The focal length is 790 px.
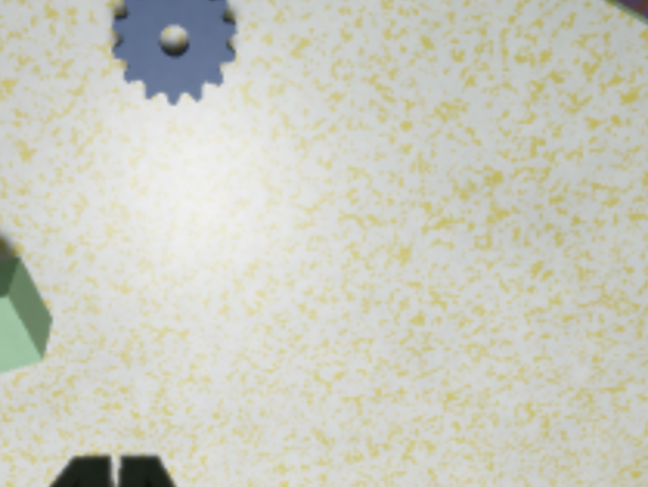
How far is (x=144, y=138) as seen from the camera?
346 mm

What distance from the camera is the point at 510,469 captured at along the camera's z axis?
0.472 m

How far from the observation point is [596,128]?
382 mm

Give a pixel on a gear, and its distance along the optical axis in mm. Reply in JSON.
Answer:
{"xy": [165, 13], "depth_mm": 318}

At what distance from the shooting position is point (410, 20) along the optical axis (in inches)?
13.60

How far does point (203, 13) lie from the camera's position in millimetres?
320
